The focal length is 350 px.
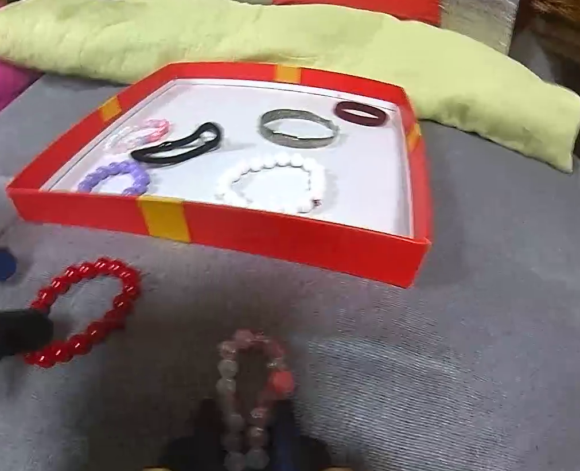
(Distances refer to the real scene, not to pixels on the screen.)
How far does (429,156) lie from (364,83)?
0.11 meters

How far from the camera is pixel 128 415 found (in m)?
0.11

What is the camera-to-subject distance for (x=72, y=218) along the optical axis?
7.42 inches

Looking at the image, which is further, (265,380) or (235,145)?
(235,145)

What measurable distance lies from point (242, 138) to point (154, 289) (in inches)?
6.07

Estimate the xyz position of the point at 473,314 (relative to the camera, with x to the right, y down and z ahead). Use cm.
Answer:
(9.6, 3.5, 16.3)

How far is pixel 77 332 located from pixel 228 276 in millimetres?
76

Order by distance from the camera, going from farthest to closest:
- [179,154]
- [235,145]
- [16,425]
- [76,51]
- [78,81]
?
[78,81] > [76,51] > [235,145] > [179,154] > [16,425]

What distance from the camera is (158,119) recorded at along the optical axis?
30.3 centimetres

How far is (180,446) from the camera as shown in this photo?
0.08m

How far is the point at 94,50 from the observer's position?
35.6 cm

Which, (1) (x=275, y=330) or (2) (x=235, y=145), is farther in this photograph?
(2) (x=235, y=145)

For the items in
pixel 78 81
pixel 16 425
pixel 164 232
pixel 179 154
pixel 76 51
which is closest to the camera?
pixel 16 425

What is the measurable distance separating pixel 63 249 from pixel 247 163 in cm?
12.5

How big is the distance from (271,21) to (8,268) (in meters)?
0.38

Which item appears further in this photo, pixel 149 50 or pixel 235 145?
pixel 149 50

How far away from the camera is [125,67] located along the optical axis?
375 mm

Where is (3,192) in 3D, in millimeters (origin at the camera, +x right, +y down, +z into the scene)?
(-241, -54, 231)

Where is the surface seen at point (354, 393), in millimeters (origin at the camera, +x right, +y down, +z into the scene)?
(26, 59, 124)

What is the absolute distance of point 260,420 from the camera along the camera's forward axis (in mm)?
112

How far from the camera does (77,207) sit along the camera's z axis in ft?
0.59

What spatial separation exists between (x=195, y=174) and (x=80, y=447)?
6.98 inches

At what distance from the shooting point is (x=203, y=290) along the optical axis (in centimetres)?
15.8
